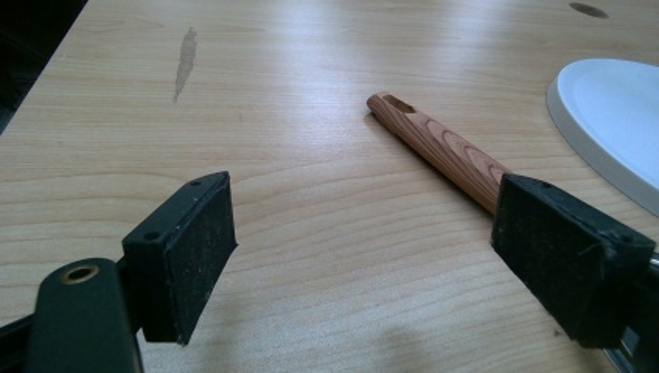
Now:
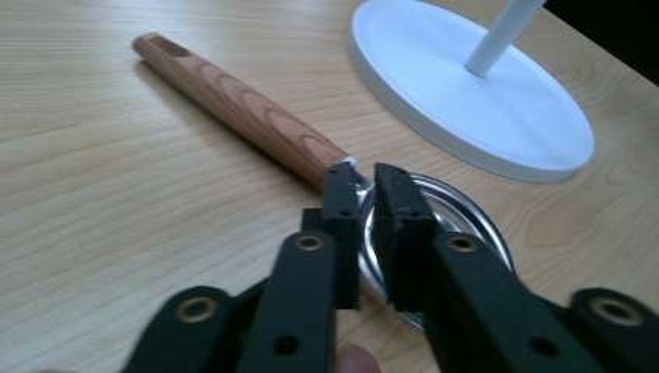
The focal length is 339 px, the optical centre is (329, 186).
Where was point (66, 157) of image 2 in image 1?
[324, 186]
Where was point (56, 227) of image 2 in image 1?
[321, 240]
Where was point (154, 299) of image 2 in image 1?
[392, 318]
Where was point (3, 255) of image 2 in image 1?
[290, 254]
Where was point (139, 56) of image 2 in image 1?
[369, 110]
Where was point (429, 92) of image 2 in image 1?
[657, 162]
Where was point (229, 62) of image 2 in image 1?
[438, 118]
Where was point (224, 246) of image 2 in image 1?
[446, 285]
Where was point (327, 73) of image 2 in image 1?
[530, 134]
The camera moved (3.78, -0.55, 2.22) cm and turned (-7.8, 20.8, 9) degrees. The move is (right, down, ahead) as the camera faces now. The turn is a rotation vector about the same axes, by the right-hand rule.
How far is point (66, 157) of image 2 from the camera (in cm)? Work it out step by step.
In image 1: (324, 186)
Lens distortion: small
With the camera's turn undone = (324, 186) rotated by (7.8, -20.8, -9) degrees = (190, 149)
Shift in x = 190 - 66 = 124 px
Pixels from centre = 190 - 329 = -139 px
Depth = (focal length * move right - pixels from centre * move ahead) / shift = (339 * 3.78 - (-139) * 2.22) / 124 = (1281.42 - (-308.58)) / 124 = 1590 / 124 = 12.8 cm
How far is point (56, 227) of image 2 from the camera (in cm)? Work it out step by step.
In image 1: (321, 240)
Lens distortion: small
With the camera's turn undone = (321, 240) rotated by (7.8, -20.8, -9) degrees = (198, 206)
Shift in x = 198 - 56 = 142 px
Pixels from centre = 198 - 329 = -131 px
Depth = (focal length * move right - pixels from centre * move ahead) / shift = (339 * 3.78 - (-131) * 2.22) / 142 = (1281.42 - (-290.82)) / 142 = 1572.24 / 142 = 11.1 cm
